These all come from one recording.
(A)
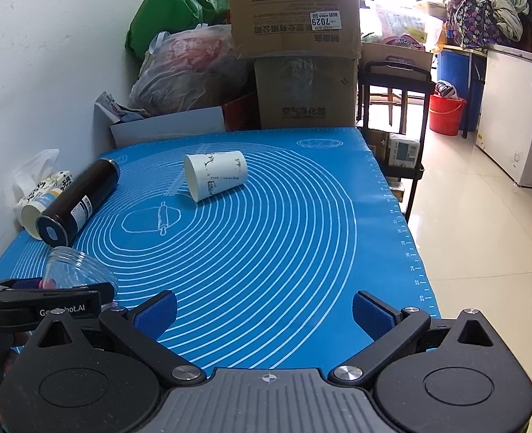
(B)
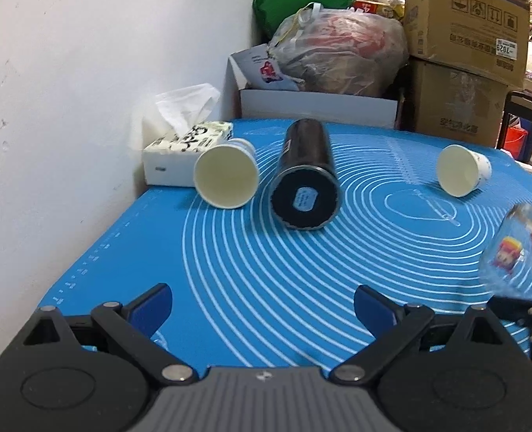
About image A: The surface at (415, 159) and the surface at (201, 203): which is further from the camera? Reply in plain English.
As for the surface at (415, 159) and the surface at (201, 203), the farther away is the surface at (415, 159).

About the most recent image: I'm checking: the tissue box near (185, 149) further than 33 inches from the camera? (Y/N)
N

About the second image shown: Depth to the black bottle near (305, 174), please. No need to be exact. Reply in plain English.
From the lens, the black bottle near (305, 174) is about 10 inches away.

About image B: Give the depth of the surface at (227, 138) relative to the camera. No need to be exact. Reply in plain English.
The camera sees the surface at (227, 138) at a depth of 17 inches.

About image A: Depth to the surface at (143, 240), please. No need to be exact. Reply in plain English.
The distance from the camera to the surface at (143, 240) is 13 inches.

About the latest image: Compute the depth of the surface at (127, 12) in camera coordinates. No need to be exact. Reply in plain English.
Seen from the camera, the surface at (127, 12) lies at a depth of 11 inches.

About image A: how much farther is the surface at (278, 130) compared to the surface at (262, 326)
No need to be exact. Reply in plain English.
The extra depth of the surface at (278, 130) over the surface at (262, 326) is 16 inches.

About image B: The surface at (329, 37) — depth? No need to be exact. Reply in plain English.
Seen from the camera, the surface at (329, 37) lies at a depth of 24 inches.

